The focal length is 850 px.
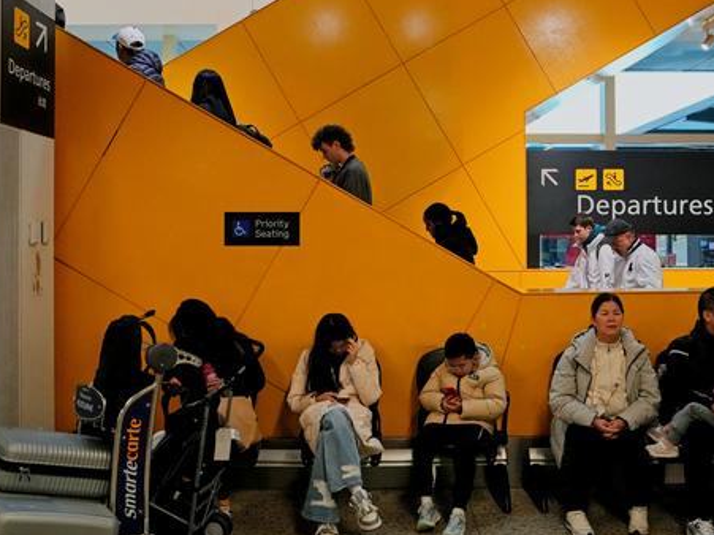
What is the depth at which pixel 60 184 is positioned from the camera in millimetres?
4793

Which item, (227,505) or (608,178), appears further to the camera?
(608,178)

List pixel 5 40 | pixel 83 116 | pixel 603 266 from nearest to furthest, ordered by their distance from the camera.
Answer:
pixel 5 40
pixel 83 116
pixel 603 266

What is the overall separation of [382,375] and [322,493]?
1042 millimetres

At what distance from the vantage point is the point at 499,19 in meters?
7.69

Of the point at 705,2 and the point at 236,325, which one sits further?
the point at 705,2

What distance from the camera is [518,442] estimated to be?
4.83 metres

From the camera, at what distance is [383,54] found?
7.66m

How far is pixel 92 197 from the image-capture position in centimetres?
481

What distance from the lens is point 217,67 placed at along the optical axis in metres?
7.71

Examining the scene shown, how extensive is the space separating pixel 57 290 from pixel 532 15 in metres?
4.95

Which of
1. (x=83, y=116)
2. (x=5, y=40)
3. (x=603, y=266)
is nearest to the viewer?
(x=5, y=40)

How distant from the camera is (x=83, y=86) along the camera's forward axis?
478 cm

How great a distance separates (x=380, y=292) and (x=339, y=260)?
296mm

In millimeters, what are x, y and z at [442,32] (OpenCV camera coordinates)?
(773, -2122, 7680)

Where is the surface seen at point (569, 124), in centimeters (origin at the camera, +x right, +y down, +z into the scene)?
(241, -163, 958)

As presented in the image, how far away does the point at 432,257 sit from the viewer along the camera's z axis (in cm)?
487

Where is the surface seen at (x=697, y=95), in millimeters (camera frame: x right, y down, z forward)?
(4091, -2065, 10096)

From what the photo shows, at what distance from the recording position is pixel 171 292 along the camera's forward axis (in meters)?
4.85

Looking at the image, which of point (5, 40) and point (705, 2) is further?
point (705, 2)

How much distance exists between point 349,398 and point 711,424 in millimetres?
1830

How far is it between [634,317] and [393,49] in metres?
3.80

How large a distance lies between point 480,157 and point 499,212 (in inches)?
22.1
